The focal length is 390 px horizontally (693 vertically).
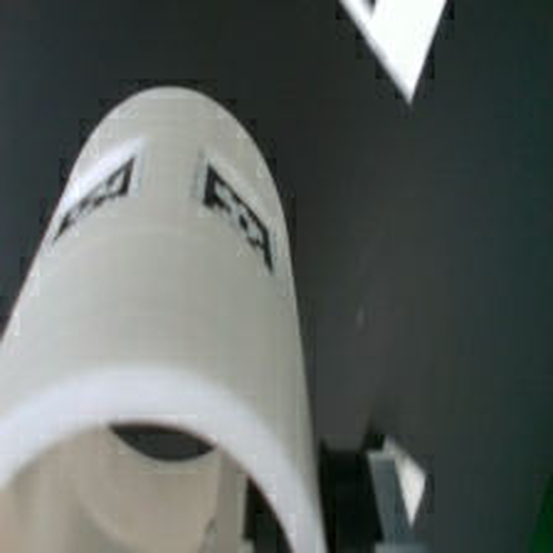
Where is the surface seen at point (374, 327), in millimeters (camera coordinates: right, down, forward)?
(77, 26, 321)

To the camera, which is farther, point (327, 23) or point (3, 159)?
point (327, 23)

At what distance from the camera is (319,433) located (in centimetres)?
31.3

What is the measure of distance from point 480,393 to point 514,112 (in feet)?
0.478

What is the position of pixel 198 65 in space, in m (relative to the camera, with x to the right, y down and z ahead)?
(-0.056, -0.080, 0.269)

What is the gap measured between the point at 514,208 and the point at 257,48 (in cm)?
24.8

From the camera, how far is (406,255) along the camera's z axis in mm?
326

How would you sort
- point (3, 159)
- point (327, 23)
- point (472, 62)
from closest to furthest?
point (3, 159) < point (327, 23) < point (472, 62)

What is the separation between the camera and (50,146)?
0.245m

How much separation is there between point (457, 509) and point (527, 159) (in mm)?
191

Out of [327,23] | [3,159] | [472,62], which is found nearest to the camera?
[3,159]

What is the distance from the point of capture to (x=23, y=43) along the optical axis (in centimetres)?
23.7

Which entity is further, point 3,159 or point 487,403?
point 487,403

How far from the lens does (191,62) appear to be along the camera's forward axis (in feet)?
0.877

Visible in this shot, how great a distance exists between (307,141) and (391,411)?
0.481 ft

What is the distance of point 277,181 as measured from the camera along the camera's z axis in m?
0.291

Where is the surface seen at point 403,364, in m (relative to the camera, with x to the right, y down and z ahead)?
(0.105, 0.044, 0.331)

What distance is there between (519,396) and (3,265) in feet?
1.393

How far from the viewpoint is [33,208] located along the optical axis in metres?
0.244

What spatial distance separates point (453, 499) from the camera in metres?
0.356

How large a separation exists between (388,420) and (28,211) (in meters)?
0.279

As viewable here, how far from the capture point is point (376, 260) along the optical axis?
1.044 ft

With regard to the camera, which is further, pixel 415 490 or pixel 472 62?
pixel 472 62
